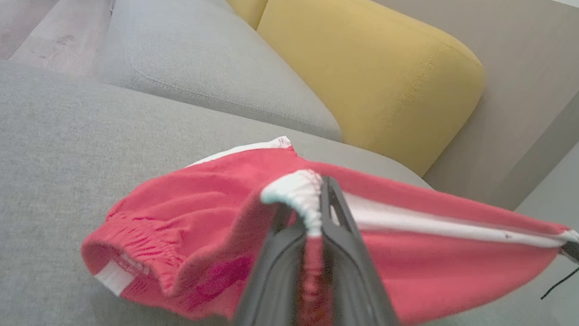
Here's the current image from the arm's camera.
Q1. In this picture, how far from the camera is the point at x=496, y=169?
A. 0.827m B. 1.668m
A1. A

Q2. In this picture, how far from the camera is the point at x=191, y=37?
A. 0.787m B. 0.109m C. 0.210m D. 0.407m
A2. A

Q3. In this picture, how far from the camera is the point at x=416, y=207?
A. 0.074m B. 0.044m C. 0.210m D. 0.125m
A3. D

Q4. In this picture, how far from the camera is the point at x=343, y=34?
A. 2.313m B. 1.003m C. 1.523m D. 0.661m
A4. B

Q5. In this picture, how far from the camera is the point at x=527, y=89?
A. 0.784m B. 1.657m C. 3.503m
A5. A

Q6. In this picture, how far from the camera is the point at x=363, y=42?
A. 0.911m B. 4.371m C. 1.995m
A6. A

